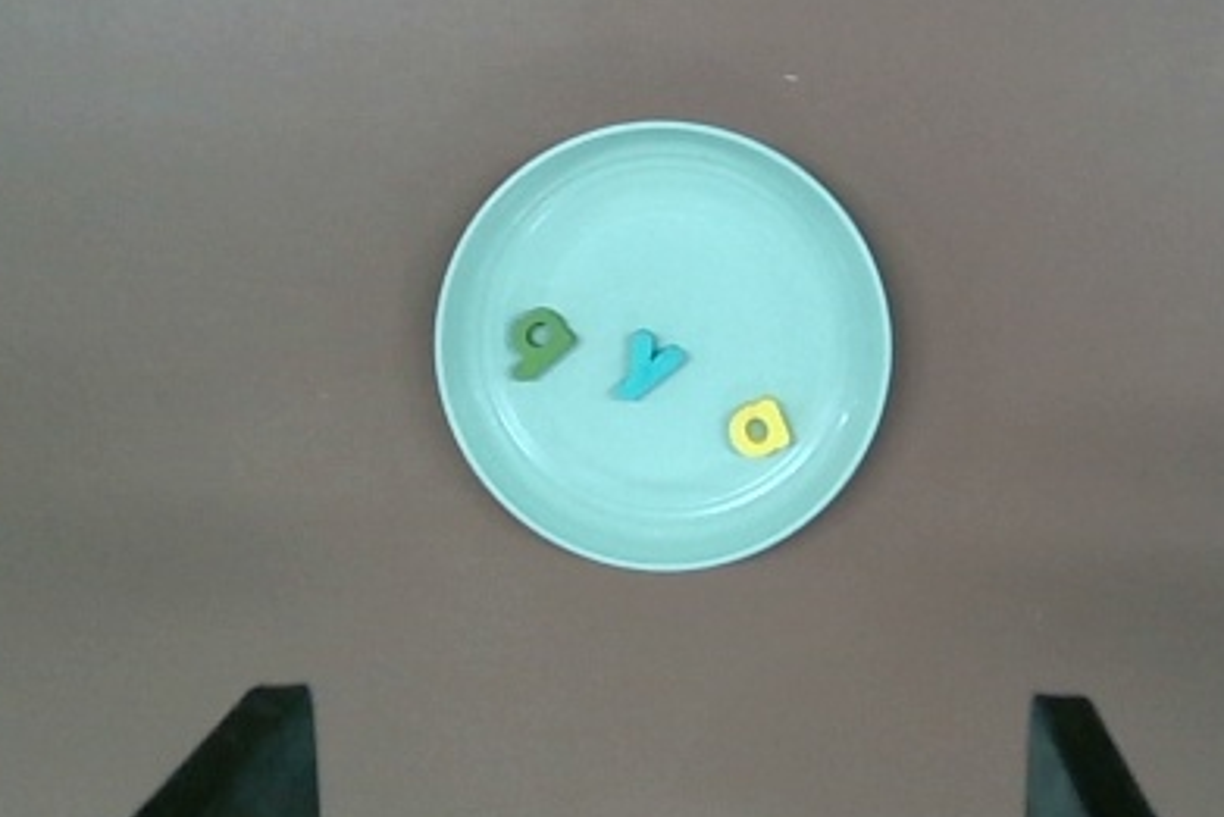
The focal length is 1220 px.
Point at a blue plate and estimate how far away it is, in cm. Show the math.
Location: (687, 236)
Opposite edges: (436, 345), (890, 345)
Apparent size = 890 − 436 = 454 px
Physical size ≈ 19.8 cm
Depth = focal length × physical size / apparent size = 1220 × 19.8 / 454 = 53.2 cm
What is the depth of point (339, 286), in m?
0.551
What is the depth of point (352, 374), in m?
0.556
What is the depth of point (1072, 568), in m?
0.559
